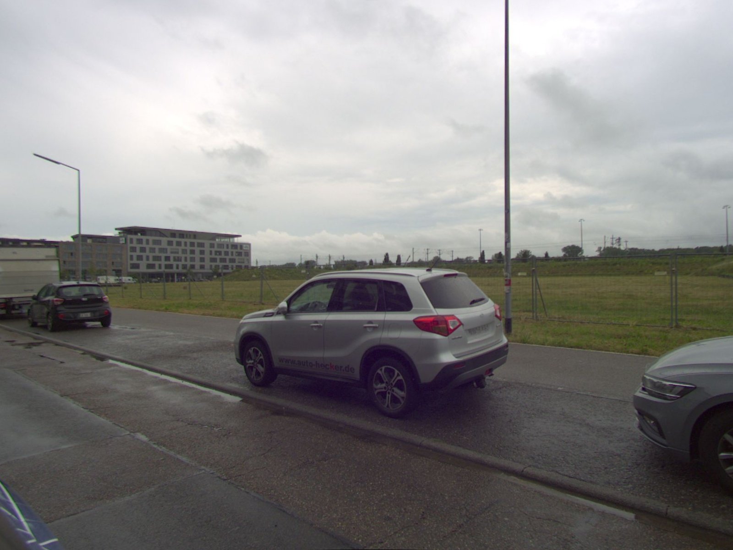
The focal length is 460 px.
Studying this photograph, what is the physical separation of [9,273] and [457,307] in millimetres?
20121

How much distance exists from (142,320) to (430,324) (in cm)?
1415

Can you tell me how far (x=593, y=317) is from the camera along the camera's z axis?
40.8ft

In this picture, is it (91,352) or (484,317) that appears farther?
(91,352)

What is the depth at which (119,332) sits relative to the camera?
12787mm

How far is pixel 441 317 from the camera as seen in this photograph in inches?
188

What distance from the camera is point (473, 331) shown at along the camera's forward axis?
4.92 m

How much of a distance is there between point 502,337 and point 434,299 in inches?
44.5

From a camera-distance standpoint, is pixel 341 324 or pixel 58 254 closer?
pixel 341 324

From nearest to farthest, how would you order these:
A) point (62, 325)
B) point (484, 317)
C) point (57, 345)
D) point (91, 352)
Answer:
point (484, 317)
point (91, 352)
point (57, 345)
point (62, 325)

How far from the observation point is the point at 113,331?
43.0ft

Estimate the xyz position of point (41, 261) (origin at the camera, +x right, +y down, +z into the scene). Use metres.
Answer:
(-13.37, -0.54, 19.13)

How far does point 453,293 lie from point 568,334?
17.6ft

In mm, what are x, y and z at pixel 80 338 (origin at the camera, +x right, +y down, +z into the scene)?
(-7392, 1608, 12022)

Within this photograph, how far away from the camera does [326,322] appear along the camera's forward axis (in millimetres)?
5586

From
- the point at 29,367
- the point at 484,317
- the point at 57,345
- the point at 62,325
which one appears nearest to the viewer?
the point at 484,317

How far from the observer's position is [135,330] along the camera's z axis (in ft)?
43.0

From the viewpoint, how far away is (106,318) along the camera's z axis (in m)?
15.2

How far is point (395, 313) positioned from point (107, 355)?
7.60 m

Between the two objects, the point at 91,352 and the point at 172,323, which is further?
the point at 172,323

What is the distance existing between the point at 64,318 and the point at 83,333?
5.57 feet

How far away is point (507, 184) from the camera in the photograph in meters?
10.1

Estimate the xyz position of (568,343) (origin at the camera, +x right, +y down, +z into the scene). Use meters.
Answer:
(3.89, 1.27, 8.71)
